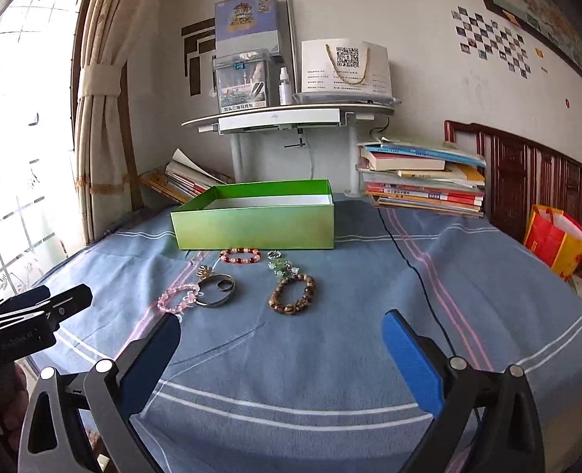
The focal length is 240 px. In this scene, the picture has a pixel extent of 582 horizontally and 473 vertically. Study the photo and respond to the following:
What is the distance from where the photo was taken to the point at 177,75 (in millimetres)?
646

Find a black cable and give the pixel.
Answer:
(416, 272)

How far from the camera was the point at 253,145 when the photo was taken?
731mm

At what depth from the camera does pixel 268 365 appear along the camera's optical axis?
18.7 cm

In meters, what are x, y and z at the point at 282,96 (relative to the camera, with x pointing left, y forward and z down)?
(0.018, 0.550, -0.359)

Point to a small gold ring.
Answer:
[204, 272]

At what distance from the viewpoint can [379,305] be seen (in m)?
0.248

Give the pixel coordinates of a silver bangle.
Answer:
(217, 290)

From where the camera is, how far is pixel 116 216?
54.7 cm

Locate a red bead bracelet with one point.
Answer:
(240, 256)

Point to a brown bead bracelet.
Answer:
[292, 294]

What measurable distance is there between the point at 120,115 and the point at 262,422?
74.8 centimetres

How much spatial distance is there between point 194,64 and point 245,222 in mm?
674

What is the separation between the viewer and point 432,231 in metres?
0.417

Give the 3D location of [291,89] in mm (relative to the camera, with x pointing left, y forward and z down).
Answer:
(-5, 547, -382)

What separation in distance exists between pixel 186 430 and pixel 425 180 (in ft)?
1.884

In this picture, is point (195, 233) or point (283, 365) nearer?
point (283, 365)

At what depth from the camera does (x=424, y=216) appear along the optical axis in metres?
0.470

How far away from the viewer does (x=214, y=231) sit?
38.6 centimetres

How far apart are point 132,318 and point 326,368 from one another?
0.231 meters

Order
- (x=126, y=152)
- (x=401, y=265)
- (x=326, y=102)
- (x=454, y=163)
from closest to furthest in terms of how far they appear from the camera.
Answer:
(x=401, y=265) → (x=326, y=102) → (x=454, y=163) → (x=126, y=152)

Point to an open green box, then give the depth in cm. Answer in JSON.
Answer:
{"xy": [255, 226], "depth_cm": 37.6}

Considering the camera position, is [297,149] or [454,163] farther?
[297,149]
